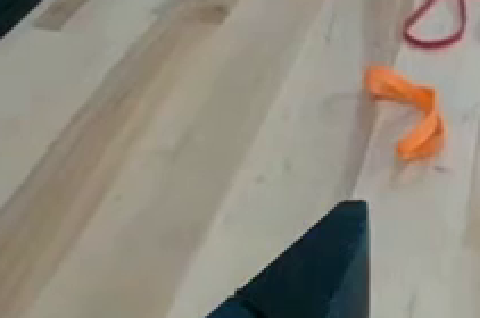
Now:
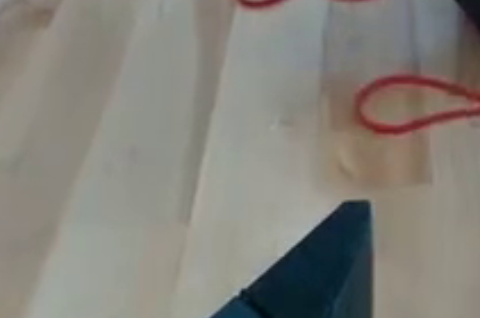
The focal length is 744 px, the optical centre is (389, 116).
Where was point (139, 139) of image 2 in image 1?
[296, 154]
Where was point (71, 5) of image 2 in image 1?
[245, 8]
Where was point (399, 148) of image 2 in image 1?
out of view
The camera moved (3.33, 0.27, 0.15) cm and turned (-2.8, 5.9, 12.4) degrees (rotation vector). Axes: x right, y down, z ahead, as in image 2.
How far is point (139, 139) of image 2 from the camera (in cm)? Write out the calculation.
In image 1: (296, 154)
Lens distortion: small
Without the rotation = (296, 154) rotated by (2.8, -5.9, -12.4) degrees = (224, 146)
Shift in x = 224 - 139 = 85 px
Pixels from centre = 224 - 389 = -165 px
Depth = (focal length * move right - pixels from centre * move ahead) / shift = (744 * 3.33 - (-165) * 0.15) / 85 = (2477.52 - (-24.75)) / 85 = 2502.27 / 85 = 29.4 cm
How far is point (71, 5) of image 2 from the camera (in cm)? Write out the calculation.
In image 1: (245, 8)
Lens distortion: small
Without the rotation = (245, 8) rotated by (2.8, -5.9, -12.4) degrees = (138, 11)
Shift in x = 138 - 71 = 67 px
Pixels from centre = 138 - 389 = -251 px
Depth = (focal length * move right - pixels from centre * move ahead) / shift = (744 * 3.33 - (-251) * 0.15) / 67 = (2477.52 - (-37.65)) / 67 = 2515.17 / 67 = 37.5 cm
